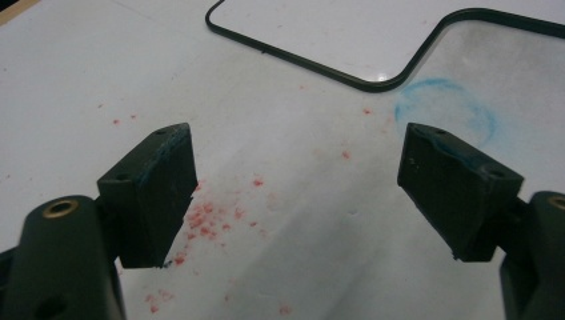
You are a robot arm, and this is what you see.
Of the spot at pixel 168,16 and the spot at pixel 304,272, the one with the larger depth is the spot at pixel 168,16.
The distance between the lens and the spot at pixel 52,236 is six centimetres.
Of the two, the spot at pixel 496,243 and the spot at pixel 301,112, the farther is the spot at pixel 301,112.
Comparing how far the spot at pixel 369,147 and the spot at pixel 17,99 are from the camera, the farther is the spot at pixel 17,99.
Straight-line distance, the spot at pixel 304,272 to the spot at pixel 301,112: eight centimetres.
